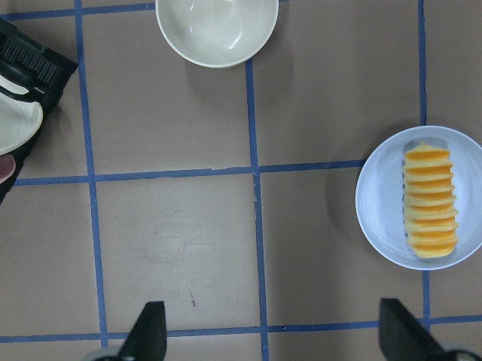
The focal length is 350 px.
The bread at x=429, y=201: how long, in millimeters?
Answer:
approximately 153 millimeters
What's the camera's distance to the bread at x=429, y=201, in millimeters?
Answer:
approximately 457 millimeters
